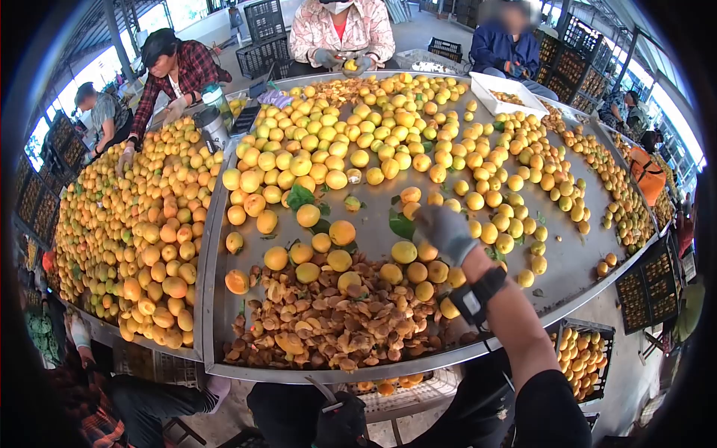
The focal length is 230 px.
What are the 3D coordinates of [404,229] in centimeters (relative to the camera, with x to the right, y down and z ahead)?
(9.5, 1.2, 52.1)

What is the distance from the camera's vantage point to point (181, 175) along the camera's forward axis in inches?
20.31

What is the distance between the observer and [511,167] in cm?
64.8

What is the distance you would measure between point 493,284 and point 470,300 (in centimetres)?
4.3

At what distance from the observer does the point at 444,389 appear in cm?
51.2

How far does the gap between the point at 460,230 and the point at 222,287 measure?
0.495 metres

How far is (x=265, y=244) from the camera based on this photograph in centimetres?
50.8

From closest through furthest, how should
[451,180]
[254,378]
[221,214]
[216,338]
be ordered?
[254,378]
[216,338]
[221,214]
[451,180]

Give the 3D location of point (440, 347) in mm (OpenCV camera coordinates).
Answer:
(152, 241, 383)

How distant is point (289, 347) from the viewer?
359 mm

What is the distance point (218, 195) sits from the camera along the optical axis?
0.503 meters

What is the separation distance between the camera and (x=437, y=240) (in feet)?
1.198

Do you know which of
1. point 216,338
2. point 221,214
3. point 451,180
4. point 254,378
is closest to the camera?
point 254,378

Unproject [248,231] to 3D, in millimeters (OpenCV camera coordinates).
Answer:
(-285, 18, 524)

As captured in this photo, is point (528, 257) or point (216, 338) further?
point (528, 257)

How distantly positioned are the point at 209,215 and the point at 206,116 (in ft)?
0.924

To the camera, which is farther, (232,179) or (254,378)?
(232,179)

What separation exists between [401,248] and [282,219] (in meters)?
0.303

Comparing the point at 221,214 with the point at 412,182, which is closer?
the point at 221,214

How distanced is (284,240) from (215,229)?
172mm

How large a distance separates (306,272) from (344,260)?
0.263 ft

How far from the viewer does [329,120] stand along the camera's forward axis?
657 mm

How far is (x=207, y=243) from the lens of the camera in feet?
1.447
